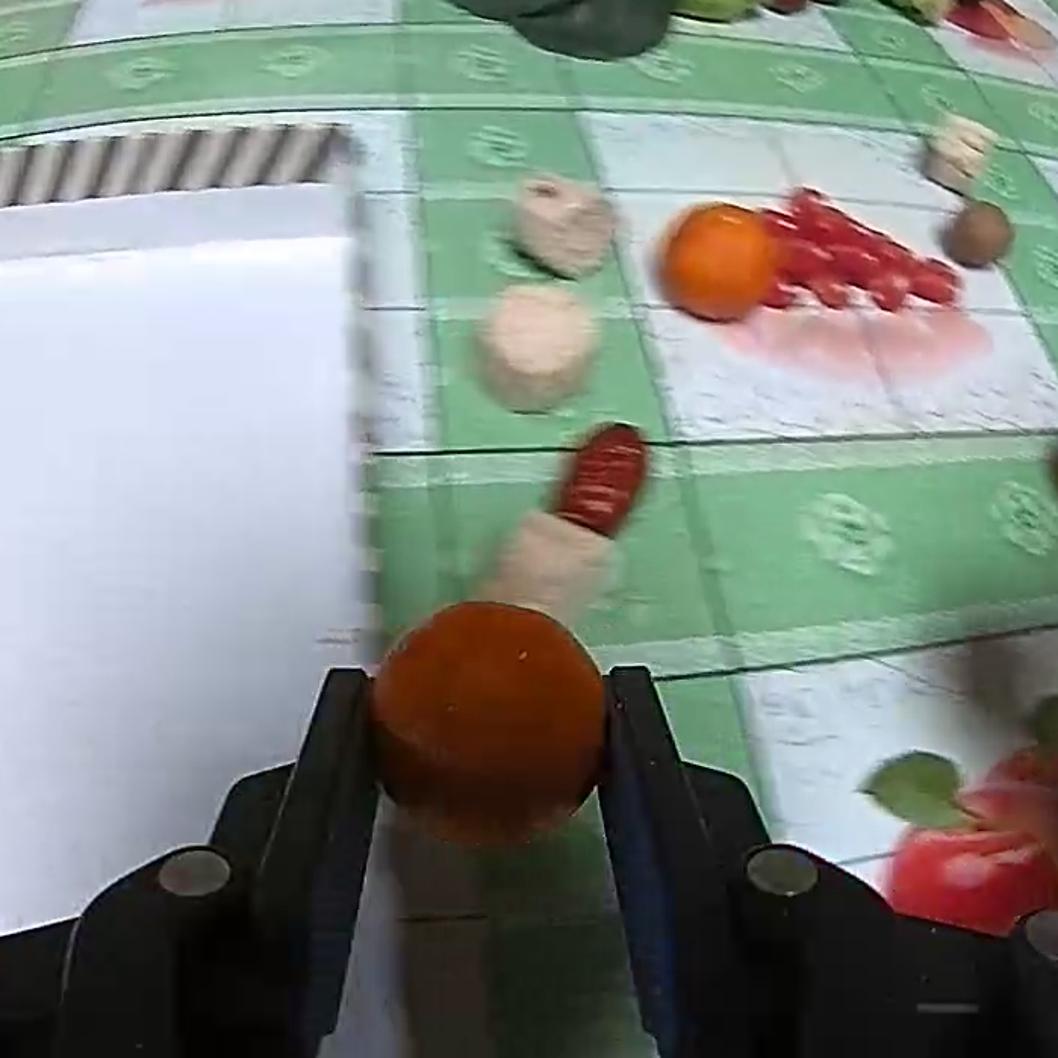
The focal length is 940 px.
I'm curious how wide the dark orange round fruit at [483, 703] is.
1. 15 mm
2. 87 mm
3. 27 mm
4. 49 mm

3. 27 mm

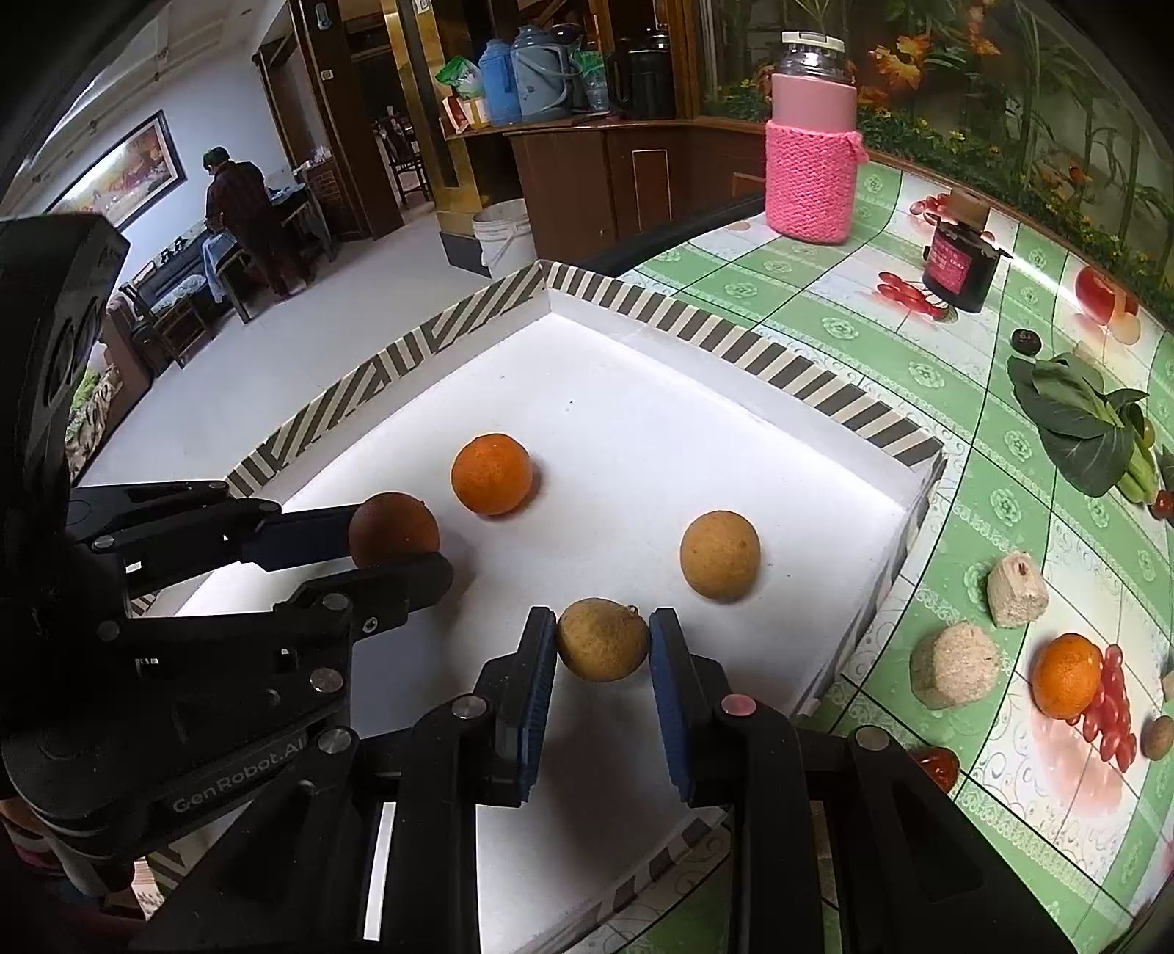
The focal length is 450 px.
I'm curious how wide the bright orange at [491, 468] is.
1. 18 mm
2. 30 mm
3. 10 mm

2. 30 mm

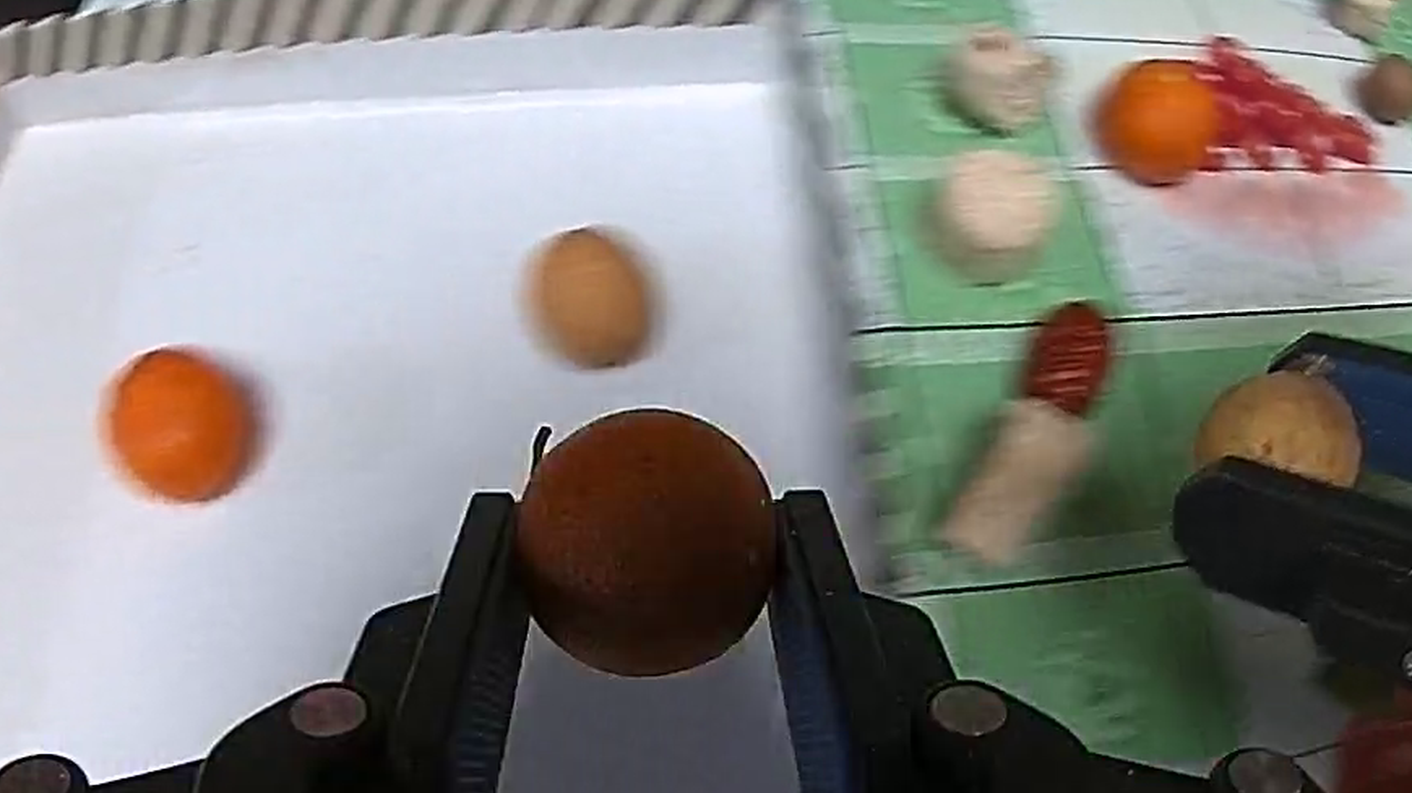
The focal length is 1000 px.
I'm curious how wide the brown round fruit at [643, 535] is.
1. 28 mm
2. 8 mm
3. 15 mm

1. 28 mm

